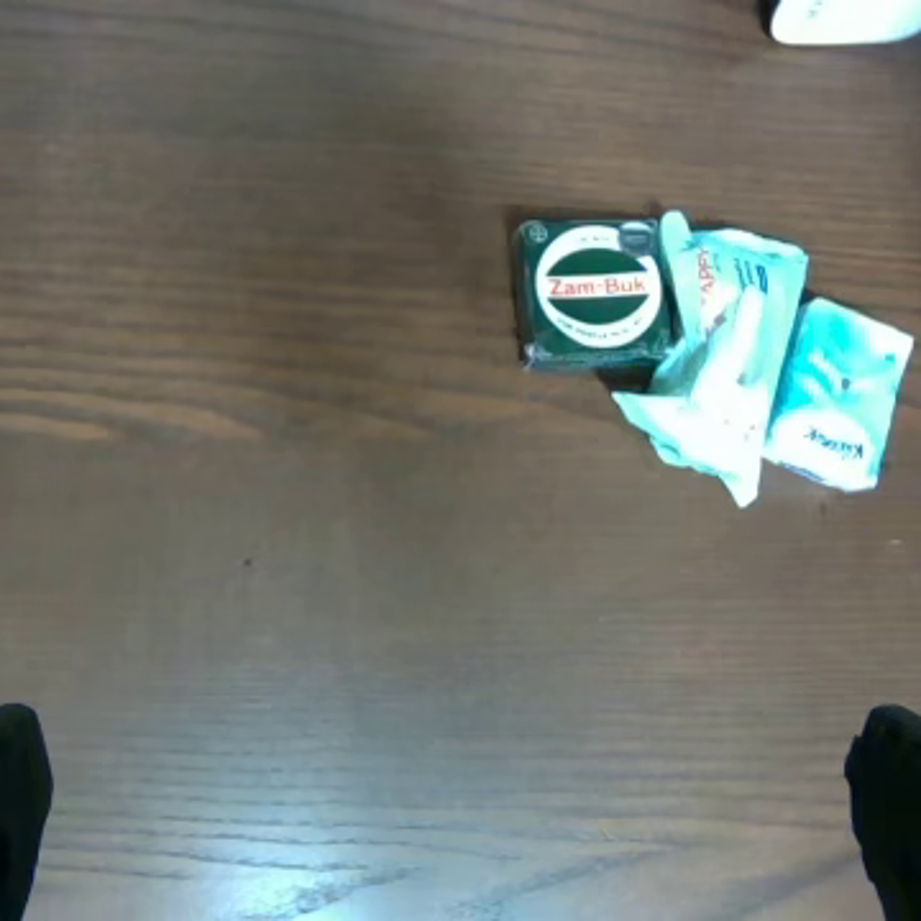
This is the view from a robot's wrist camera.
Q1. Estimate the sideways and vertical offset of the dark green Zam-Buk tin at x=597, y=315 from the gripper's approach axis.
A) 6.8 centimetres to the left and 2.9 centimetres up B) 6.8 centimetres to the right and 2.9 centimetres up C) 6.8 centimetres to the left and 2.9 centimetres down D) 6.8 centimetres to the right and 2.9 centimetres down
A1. D

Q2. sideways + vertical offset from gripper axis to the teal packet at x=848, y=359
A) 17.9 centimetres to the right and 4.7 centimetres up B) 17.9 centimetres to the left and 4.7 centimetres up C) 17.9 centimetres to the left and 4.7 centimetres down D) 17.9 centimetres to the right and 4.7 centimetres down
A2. D

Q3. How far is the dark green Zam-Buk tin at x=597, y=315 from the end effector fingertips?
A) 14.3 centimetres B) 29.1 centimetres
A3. B

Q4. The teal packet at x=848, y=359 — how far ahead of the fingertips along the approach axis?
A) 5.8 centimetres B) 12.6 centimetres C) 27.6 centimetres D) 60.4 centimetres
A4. C

